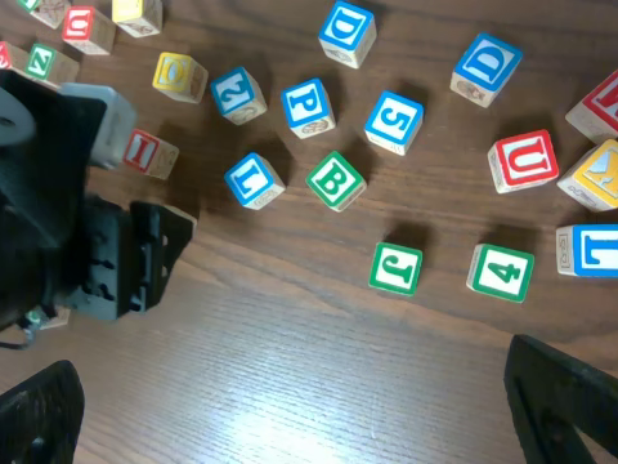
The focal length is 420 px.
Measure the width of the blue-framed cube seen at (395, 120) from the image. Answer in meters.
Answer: 0.032 meters
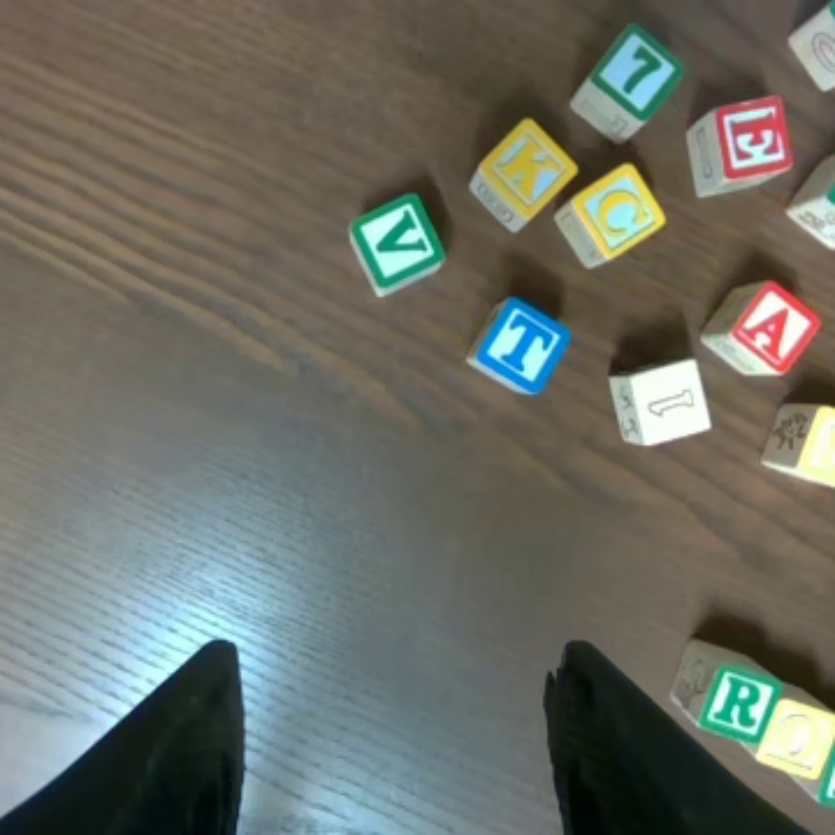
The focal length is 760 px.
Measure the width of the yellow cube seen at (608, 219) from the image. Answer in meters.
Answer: 0.036 meters
